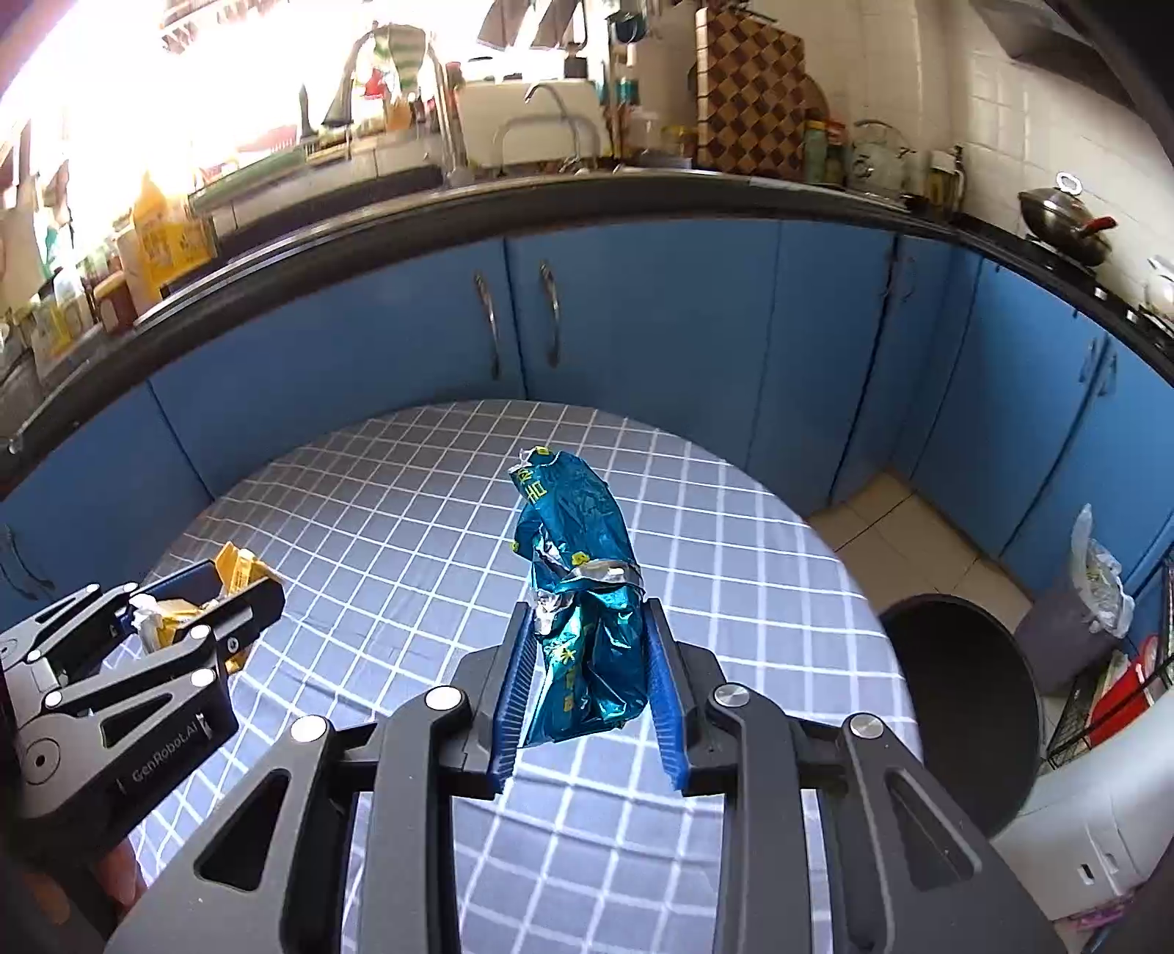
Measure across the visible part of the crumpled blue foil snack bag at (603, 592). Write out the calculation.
Real size ≈ 2.7 cm
Edges: (536, 596), (644, 590)
Size in pixels = sqrt((644 - 536)^2 + (596 - 590)^2) = 108 px
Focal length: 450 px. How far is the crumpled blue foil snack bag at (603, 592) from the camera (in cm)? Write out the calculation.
Depth = focal length * real size / size in pixels = 450 * 2.7 / 108 = 11.2 cm
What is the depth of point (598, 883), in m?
0.138
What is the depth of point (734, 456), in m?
0.737
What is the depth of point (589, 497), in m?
0.131
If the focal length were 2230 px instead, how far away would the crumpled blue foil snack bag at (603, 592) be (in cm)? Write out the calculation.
Depth = focal length * real size / size in pixels = 2230 * 2.7 / 108 = 55.8 cm
